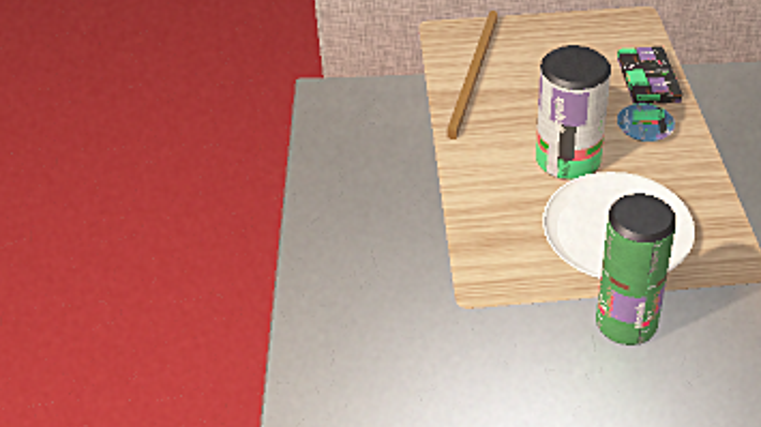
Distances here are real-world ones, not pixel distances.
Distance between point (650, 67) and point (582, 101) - 21.1 centimeters
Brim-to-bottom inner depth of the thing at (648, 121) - 0.9 centimeters
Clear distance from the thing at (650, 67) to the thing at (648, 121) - 0.8 centimeters
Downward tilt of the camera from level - 45 deg
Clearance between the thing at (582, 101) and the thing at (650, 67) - 8.1 centimeters
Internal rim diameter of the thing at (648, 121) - 5.7 centimeters
